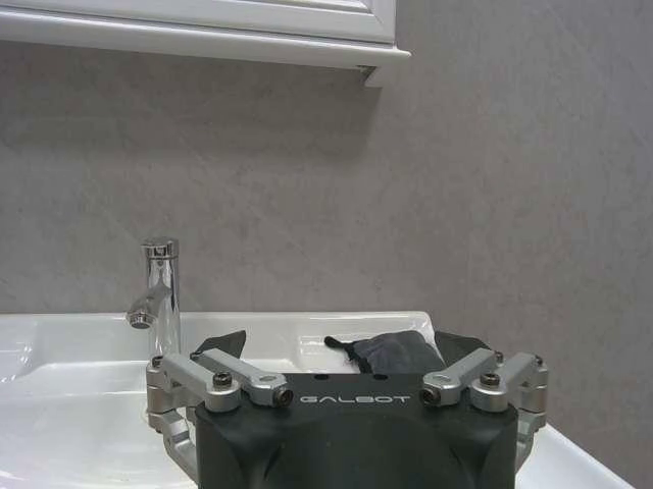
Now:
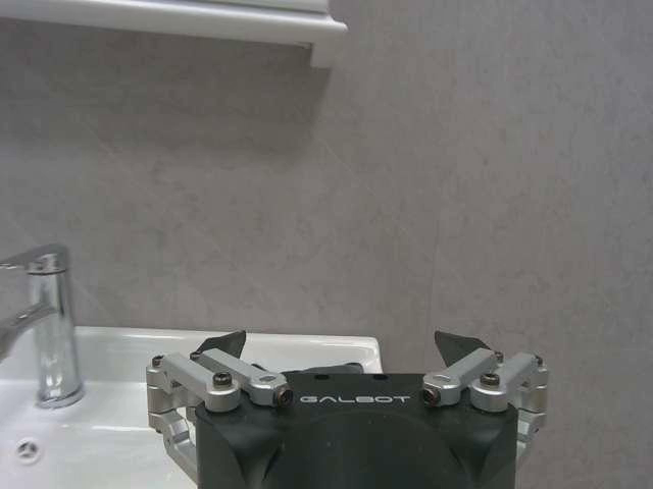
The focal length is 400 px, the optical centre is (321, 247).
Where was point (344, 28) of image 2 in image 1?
[408, 54]
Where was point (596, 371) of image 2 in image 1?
[602, 332]
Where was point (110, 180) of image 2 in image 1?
[198, 184]
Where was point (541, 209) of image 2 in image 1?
[551, 198]
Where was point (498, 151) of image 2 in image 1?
[515, 152]
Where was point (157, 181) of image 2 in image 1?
[239, 184]
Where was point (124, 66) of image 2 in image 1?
[213, 88]
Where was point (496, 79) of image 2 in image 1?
[511, 96]
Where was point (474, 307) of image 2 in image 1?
[502, 281]
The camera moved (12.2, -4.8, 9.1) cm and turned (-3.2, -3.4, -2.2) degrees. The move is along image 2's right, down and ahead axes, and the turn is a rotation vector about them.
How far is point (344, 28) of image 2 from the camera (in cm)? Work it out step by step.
Same point in image 1: (408, 54)
Lens distortion: small
With the camera's turn undone = (408, 54) rotated by (3.2, 3.4, 2.2) degrees = (444, 26)
Disparity in x = 444 - 344 = 100 px
Pixels from centre = 444 - 321 = 123 px
Depth = (focal length · move right - pixels from centre · move ahead) / disparity = (400 · 12.2 - 123 · 9.1) / 100 = (4880 - 1119.3) / 100 = 3760.7 / 100 = 37.6 cm
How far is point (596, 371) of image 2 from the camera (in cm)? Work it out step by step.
Same point in image 1: (602, 332)
Lens distortion: small
With the camera's turn undone = (602, 332) rotated by (3.2, 3.4, 2.2) degrees = (632, 324)
Disparity in y = 324 - 371 = -47 px
Pixels from centre = 324 - 247 = 77 px
Depth = (focal length · move down - pixels from centre · move ahead) / disparity = (400 · (-4.8) - 77 · 9.1) / (-47) = (-1920 - 700.7) / (-47) = -2620.7 / (-47) = 55.8 cm
